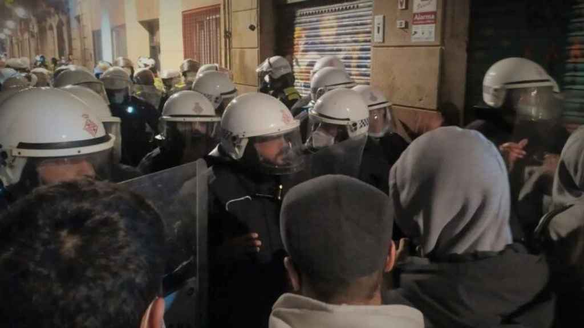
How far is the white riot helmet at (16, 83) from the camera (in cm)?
715.2
